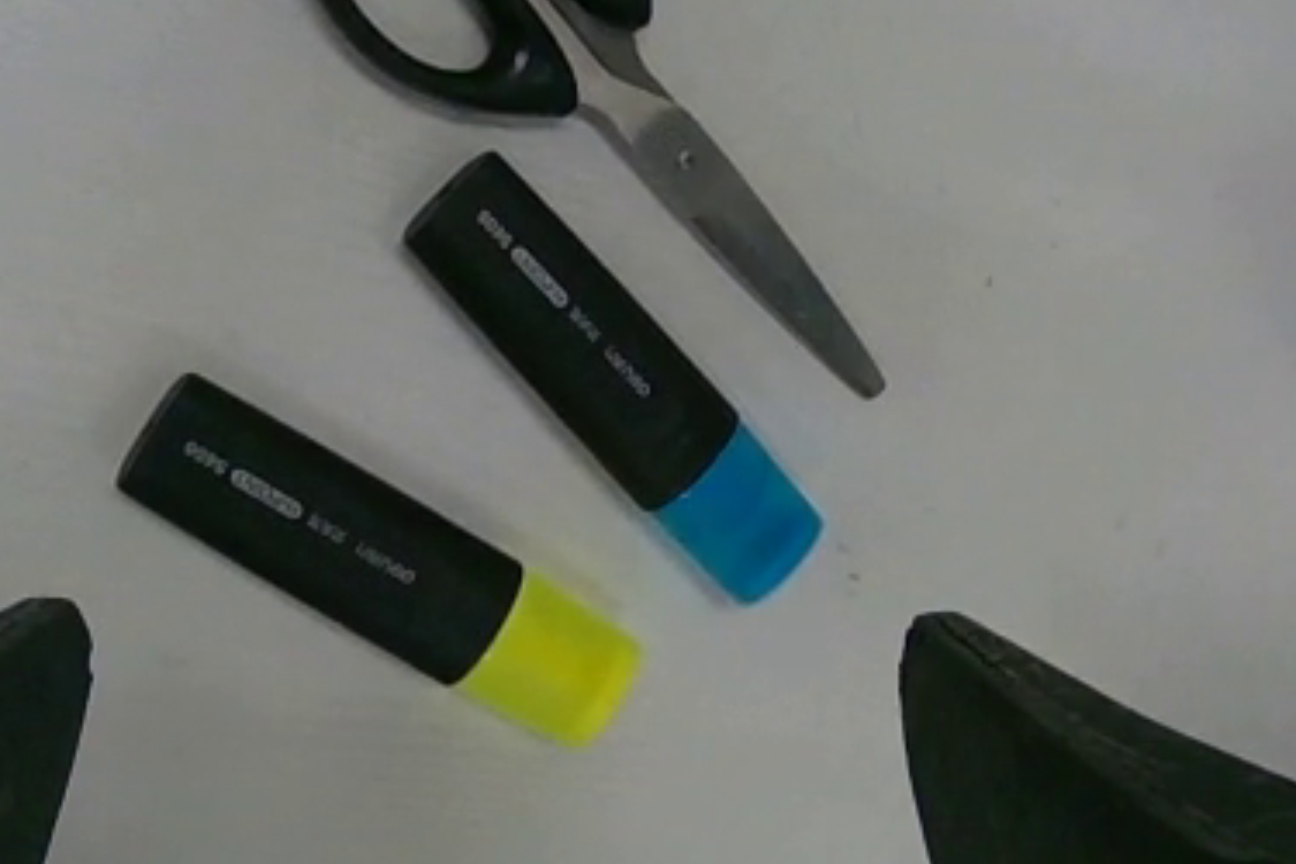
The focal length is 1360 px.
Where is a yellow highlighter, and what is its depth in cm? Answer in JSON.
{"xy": [260, 492], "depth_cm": 23.3}
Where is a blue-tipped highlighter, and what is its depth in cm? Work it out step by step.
Pixel: (499, 250)
Endpoints: (569, 424), (666, 336)
Apparent size = √((666 - 569)² + (424 - 336)²) = 131 px
Real size ≈ 2.5 cm
Distance = focal length × real size / apparent size = 1360 × 2.5 / 131 = 26.0 cm
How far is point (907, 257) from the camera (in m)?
0.294
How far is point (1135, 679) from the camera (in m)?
0.348
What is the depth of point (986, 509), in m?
0.317
